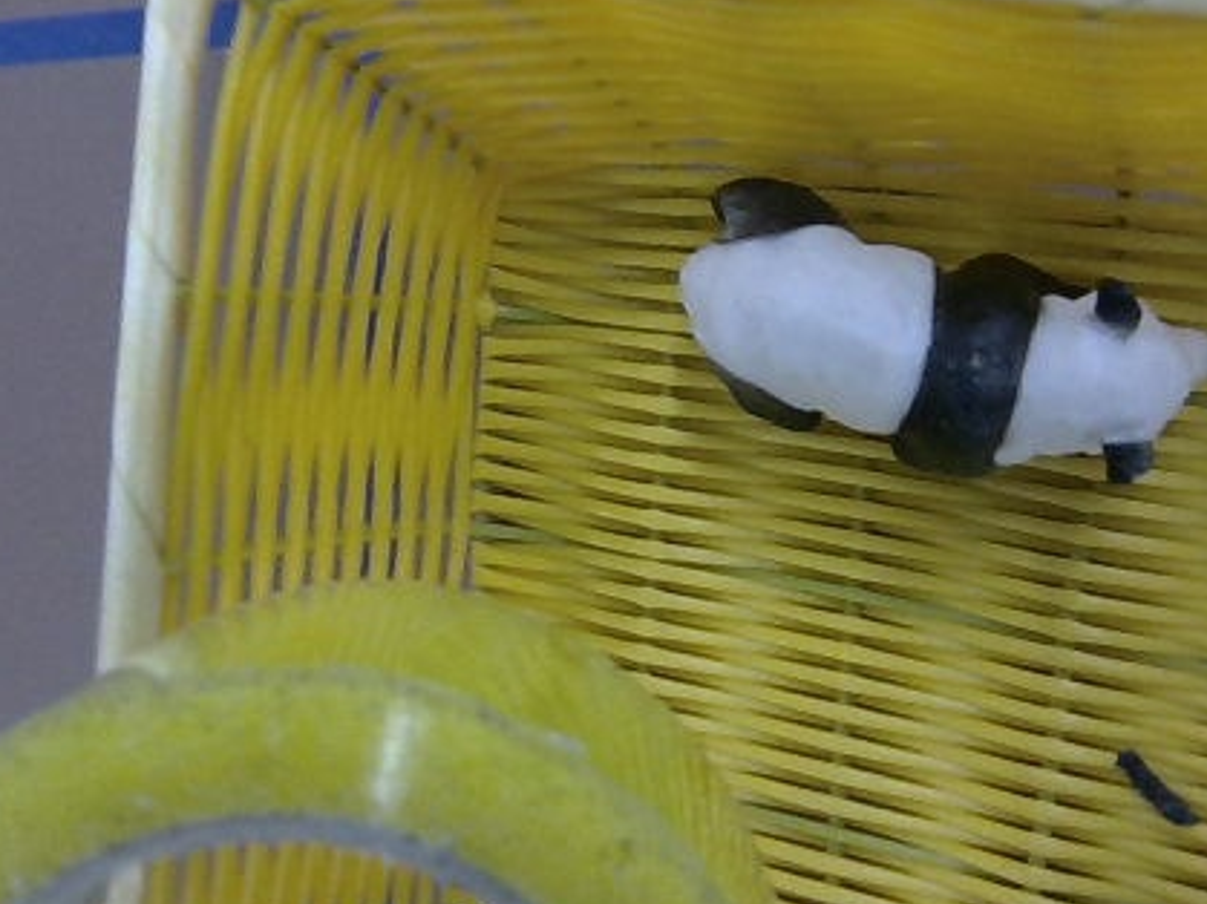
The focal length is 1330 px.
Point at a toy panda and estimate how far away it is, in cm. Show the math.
Position in the image: (989, 364)
Opposite edges: (682, 273), (1168, 419)
Size in the image = sqrt((1168 - 682)^2 + (419 - 273)^2) = 507 px
Physical size ≈ 8.1 cm
Distance from the camera = focal length * physical size / size in the image = 1330 * 8.1 / 507 = 21.2 cm
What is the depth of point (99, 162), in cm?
29.8
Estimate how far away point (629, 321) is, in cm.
26.3
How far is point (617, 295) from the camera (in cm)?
26.4
